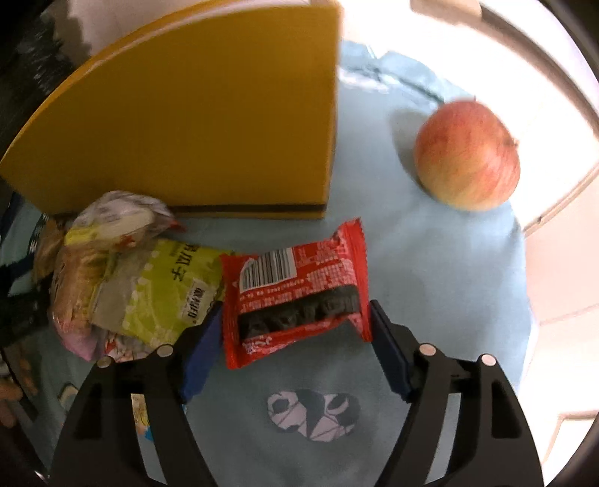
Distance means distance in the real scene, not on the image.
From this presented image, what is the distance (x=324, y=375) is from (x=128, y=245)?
0.13m

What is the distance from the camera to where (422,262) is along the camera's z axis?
0.13 meters

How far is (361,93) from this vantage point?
0.20 meters

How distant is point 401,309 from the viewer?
117mm

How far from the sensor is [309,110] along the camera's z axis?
7.0 centimetres

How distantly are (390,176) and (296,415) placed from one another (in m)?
0.17

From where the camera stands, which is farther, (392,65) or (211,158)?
(392,65)

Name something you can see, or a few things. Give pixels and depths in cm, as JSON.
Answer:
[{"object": "apple", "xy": [468, 154], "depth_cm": 9.3}, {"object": "red snack packet", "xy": [296, 289], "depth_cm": 9.9}, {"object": "green-and-yellow packet", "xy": [161, 292], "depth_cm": 11.1}, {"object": "light blue cloth", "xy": [431, 262], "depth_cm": 12.6}]

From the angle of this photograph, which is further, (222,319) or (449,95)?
(449,95)

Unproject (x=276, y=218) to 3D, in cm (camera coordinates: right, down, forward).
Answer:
(-1.2, -1.6, 14.3)

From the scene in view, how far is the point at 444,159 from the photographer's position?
0.11m

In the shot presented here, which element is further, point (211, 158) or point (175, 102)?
point (211, 158)

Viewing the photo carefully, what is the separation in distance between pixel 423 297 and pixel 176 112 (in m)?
0.15

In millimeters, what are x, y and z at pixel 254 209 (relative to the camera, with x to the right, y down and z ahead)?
(-25, -21, 134)

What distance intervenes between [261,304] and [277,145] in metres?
0.07

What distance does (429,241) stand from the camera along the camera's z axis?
0.431ft

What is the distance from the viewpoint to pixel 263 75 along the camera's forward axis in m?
0.06

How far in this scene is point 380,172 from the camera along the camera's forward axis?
155mm
